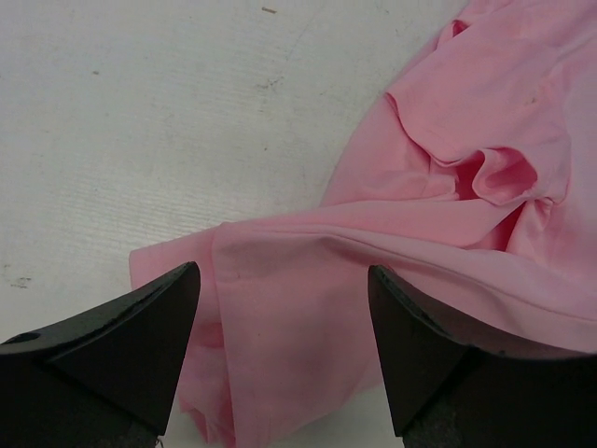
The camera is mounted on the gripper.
(1) Identify the one closer to the camera: the point at column 386, row 107 or the point at column 108, row 146.
Solution: The point at column 108, row 146
(2) Camera-to-point at column 272, row 430 range in millimetres? A rough figure will do. Don't use digits.
Solution: One hundred ninety-one millimetres
(3) Which is closer: the point at column 331, row 414, the point at column 167, row 376?
Solution: The point at column 167, row 376
